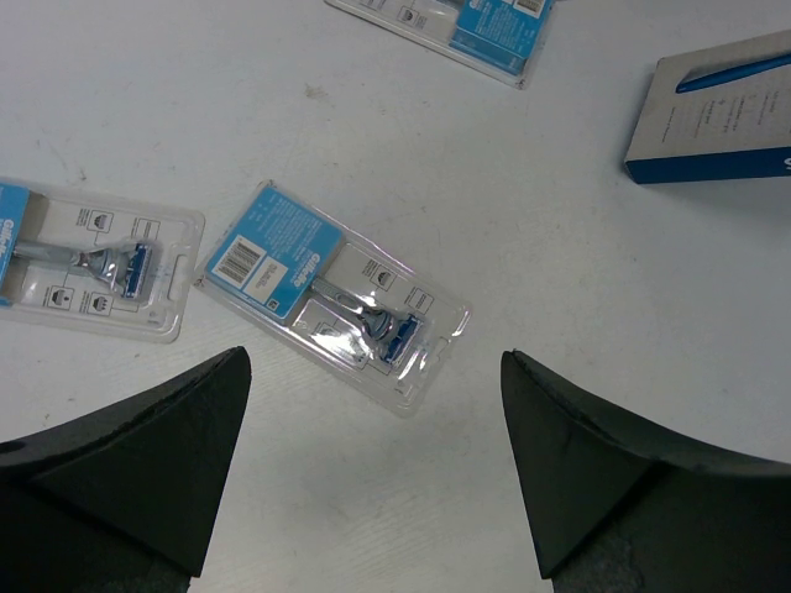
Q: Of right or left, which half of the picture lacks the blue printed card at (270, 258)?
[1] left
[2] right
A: [2]
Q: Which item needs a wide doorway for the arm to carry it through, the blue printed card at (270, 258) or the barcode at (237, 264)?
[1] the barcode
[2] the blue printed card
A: [2]
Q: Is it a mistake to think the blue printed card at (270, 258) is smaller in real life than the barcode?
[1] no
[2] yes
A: [2]
